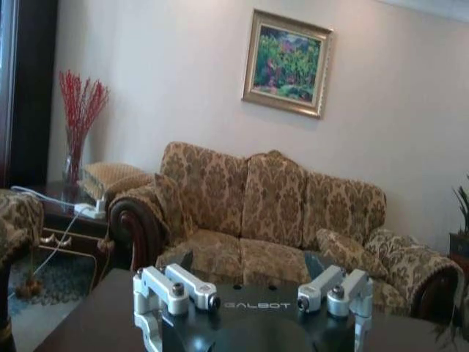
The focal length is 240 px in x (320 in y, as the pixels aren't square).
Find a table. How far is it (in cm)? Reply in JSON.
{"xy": [88, 322], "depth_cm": 69.7}
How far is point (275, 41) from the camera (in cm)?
225.4
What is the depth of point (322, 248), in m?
1.784
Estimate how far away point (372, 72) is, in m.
2.325
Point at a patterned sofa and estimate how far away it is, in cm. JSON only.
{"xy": [270, 212], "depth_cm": 201.6}
